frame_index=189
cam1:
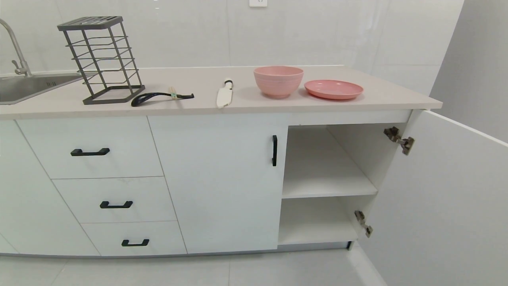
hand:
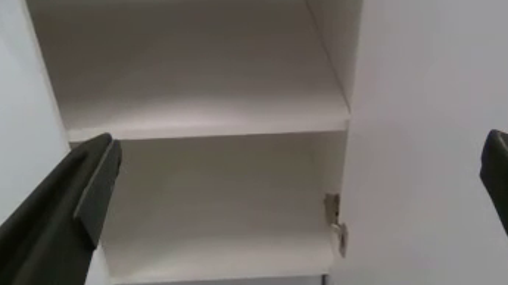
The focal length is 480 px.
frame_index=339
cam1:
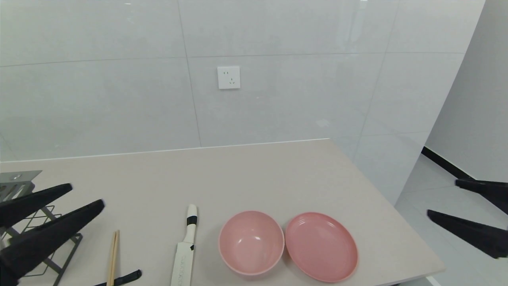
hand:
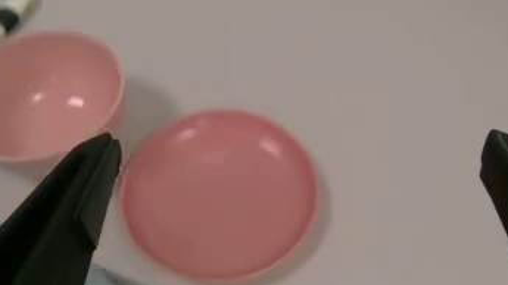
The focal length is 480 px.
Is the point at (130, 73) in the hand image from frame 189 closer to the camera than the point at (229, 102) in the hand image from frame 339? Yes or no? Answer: no
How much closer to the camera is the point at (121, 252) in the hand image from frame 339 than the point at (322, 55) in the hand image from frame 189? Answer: 14.2 in
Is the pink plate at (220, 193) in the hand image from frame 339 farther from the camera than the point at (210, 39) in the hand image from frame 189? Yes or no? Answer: no
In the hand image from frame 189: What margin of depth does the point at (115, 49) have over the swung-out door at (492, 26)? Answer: 19.3 in
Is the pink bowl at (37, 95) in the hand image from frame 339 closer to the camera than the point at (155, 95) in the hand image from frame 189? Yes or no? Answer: yes
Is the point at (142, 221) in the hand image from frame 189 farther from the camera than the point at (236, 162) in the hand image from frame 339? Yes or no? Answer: yes
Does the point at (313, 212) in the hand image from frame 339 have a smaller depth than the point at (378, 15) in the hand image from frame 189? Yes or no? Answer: yes
